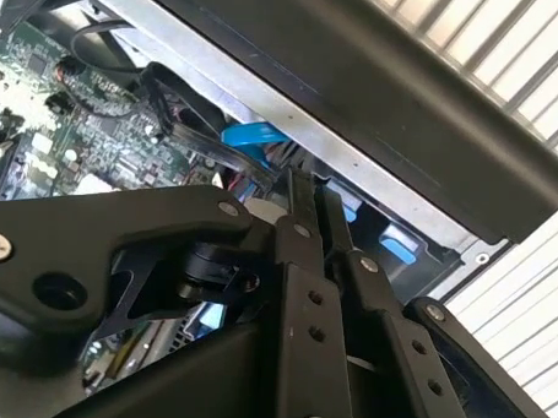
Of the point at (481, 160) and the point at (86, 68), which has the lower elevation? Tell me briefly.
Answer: The point at (86, 68) is lower.
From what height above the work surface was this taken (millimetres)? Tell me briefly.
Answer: The camera is at 318 mm.
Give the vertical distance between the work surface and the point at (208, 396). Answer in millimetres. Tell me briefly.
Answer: Its height is 269 mm.
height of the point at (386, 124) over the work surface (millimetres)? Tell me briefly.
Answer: Its height is 160 mm.
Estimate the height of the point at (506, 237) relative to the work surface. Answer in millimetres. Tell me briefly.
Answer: Its height is 163 mm.
